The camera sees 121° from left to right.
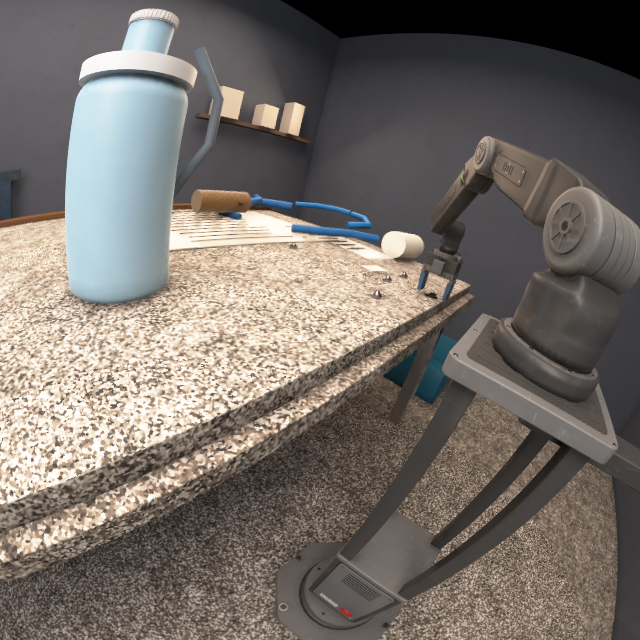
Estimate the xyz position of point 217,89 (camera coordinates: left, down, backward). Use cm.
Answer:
(20.2, -45.4, -45.1)

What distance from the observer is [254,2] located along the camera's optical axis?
4.401 feet

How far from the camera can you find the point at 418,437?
139.3 cm

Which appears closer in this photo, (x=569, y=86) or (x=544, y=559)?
(x=544, y=559)

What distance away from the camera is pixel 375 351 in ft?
1.846

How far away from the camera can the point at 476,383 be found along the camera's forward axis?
0.228 meters

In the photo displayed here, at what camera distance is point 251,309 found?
52.8cm

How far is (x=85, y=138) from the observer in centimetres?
29.3

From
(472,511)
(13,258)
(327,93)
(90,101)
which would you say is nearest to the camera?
(90,101)

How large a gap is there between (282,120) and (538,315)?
8.417ft

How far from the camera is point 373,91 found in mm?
2060

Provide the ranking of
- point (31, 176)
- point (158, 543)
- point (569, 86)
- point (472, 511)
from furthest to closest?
point (569, 86) > point (31, 176) > point (158, 543) > point (472, 511)

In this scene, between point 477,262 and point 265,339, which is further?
point 477,262

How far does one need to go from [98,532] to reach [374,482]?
113.2cm

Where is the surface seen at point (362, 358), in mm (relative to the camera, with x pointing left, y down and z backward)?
(-75, 68, -527)

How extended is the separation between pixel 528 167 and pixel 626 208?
1953 millimetres

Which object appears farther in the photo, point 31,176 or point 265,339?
point 31,176

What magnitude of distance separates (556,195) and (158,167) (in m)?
0.540

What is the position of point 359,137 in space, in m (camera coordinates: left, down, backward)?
(-0.341, -1.576, -2.273)

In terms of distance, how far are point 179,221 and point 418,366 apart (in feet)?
3.898

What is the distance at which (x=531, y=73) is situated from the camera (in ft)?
4.077

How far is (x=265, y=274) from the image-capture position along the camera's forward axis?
0.708 metres

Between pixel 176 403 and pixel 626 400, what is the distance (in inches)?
102.13
